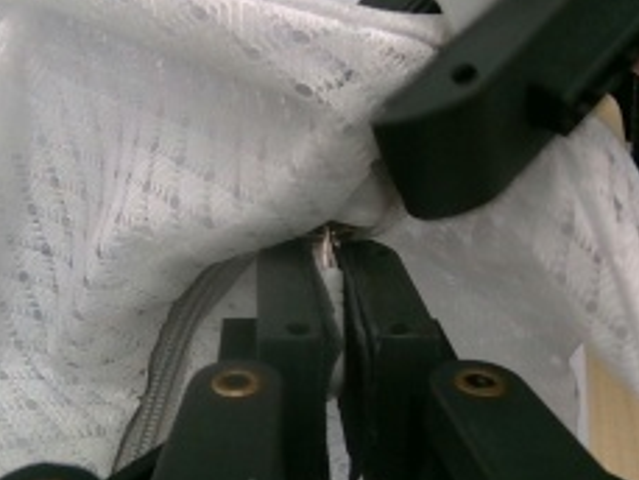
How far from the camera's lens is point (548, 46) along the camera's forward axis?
0.07 m

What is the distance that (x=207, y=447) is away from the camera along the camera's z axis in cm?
5.6

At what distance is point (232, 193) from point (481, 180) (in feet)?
0.11

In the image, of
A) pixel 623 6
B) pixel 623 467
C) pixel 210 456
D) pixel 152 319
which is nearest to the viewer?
pixel 210 456

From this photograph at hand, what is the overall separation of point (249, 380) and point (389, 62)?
0.04 meters

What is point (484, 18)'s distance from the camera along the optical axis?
7.7 centimetres

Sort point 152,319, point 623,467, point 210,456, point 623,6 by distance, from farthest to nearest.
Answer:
point 623,467
point 152,319
point 623,6
point 210,456

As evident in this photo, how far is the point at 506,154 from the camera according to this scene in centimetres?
7.9

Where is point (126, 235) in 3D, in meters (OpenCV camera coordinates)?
(-0.029, -0.001, 0.090)

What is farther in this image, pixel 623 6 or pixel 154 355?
pixel 154 355

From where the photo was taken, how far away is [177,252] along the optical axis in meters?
0.09

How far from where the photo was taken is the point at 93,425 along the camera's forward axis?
0.10m

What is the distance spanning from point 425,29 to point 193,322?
61 mm

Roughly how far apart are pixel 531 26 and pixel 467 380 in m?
0.04

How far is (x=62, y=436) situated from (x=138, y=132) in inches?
2.09

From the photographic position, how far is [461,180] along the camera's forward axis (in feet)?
0.26

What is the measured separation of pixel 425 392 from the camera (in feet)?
0.22

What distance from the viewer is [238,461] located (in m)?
0.05

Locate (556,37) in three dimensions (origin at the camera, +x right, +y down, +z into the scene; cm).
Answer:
(2.8, -2.4, 7.5)

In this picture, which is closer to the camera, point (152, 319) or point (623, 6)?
point (623, 6)

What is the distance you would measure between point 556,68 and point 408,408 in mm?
44

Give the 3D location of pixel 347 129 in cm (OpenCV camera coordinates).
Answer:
(0.4, -1.5, 8.5)
